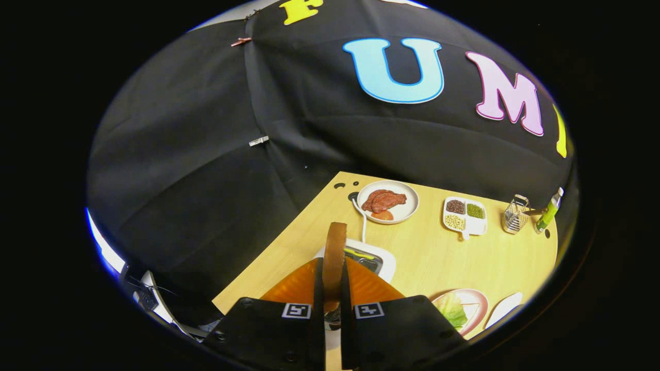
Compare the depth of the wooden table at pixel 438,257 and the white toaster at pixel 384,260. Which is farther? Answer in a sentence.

Of the wooden table at pixel 438,257 and the white toaster at pixel 384,260, the more remote from the camera is the wooden table.

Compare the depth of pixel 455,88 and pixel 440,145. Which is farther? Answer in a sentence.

Of pixel 455,88 and pixel 440,145, the more remote from the camera is pixel 440,145.

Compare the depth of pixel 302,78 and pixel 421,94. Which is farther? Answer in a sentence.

Of pixel 302,78 and pixel 421,94, the more remote from the camera is pixel 302,78.

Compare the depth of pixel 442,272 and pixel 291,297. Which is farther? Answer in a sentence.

Of pixel 442,272 and pixel 291,297, the more remote from the camera is pixel 442,272.

